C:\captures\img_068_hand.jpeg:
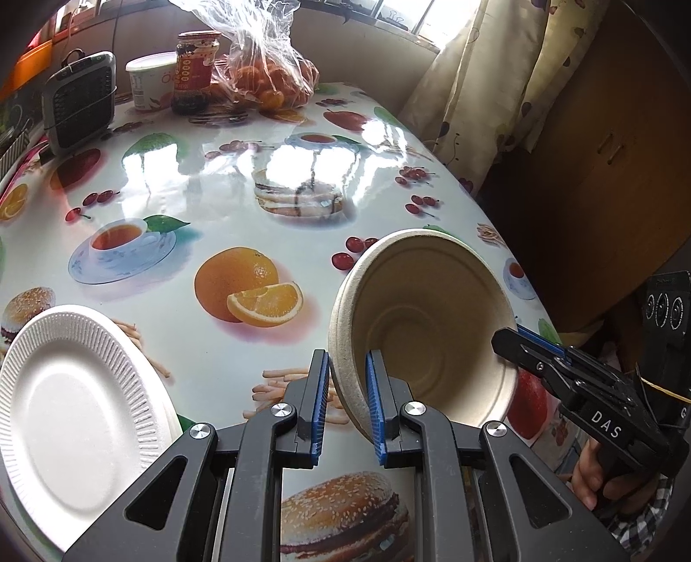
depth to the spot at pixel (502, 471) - 4.6 cm
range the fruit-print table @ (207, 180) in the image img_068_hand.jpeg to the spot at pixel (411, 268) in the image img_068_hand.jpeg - 21.5 cm
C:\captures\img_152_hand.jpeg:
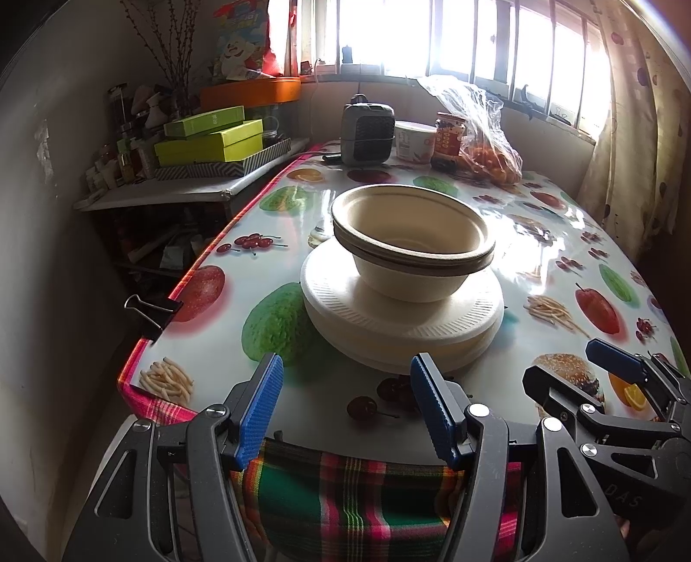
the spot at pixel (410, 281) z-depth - 17.5 cm
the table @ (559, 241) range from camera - 34.2 cm
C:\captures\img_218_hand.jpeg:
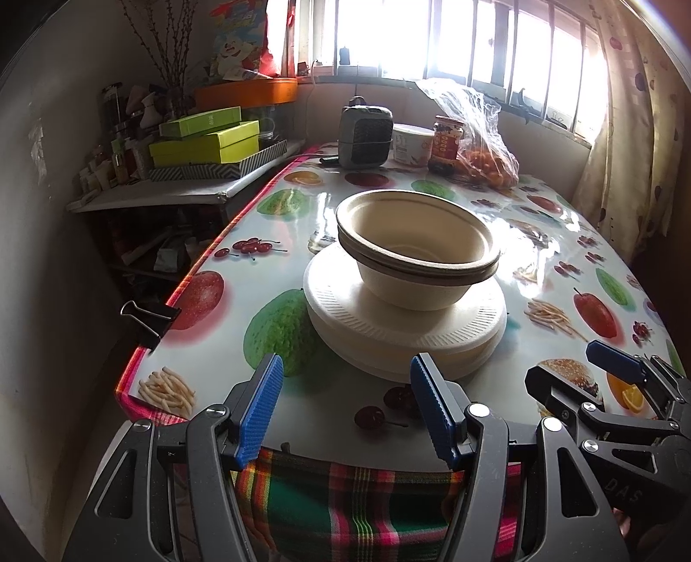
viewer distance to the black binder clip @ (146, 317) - 20.7 cm
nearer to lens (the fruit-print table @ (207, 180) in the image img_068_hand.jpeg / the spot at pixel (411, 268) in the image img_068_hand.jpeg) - The spot at pixel (411, 268) in the image img_068_hand.jpeg
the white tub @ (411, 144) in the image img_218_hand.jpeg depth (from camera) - 53.9 cm
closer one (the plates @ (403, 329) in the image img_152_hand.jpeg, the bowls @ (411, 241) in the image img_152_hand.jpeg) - The plates
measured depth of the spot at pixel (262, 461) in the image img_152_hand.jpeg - 13.5 cm
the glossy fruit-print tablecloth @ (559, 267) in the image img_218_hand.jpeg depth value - 30.0 cm
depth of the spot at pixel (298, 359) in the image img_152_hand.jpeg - 18.9 cm
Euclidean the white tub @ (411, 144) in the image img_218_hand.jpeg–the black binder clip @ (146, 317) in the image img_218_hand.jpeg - 59.0 cm
